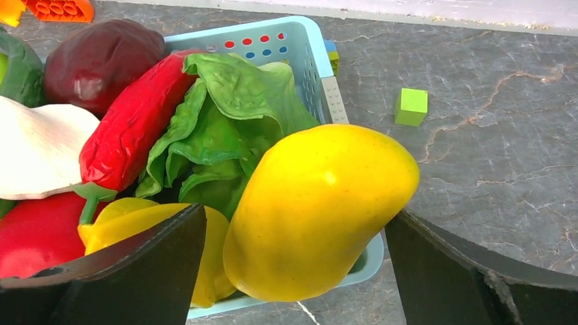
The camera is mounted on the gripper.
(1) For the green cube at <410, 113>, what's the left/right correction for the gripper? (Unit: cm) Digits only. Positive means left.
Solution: -10
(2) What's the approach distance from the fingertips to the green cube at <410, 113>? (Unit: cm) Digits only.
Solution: 15
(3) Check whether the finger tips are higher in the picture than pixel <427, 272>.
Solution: yes
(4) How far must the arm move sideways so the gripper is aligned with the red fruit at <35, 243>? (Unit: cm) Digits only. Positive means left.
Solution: +13
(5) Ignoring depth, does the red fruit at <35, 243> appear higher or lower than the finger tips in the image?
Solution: lower
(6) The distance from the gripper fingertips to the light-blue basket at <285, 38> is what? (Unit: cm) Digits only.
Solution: 18
